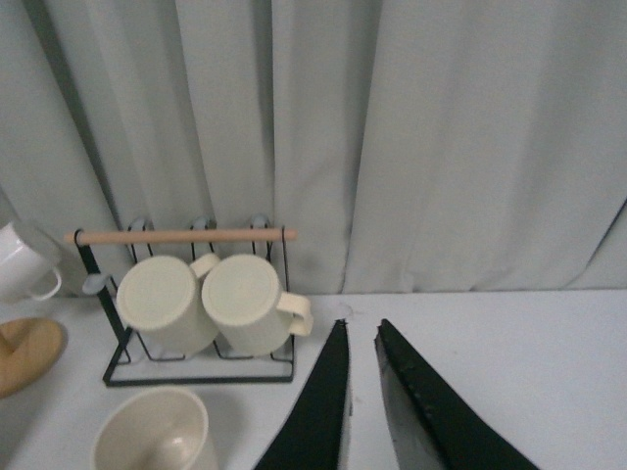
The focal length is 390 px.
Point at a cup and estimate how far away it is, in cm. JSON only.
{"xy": [256, 315], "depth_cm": 35.7}
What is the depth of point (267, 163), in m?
0.422
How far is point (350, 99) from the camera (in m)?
0.391
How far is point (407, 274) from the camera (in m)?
0.553
